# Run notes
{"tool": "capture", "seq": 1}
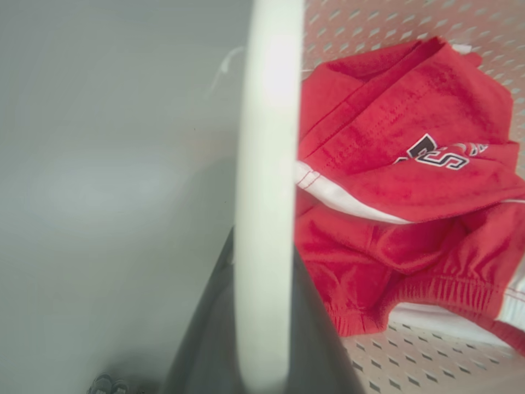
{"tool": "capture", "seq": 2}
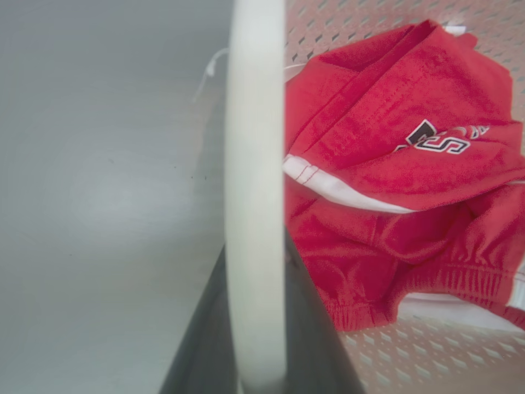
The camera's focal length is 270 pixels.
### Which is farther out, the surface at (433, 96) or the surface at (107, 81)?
the surface at (107, 81)

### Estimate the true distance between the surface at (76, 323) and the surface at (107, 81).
184 millimetres

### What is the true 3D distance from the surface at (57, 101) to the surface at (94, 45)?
48 millimetres

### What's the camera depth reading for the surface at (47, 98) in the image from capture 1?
245 millimetres

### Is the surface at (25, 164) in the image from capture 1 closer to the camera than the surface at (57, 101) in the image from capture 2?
nope

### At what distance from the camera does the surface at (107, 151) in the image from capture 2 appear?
199 millimetres

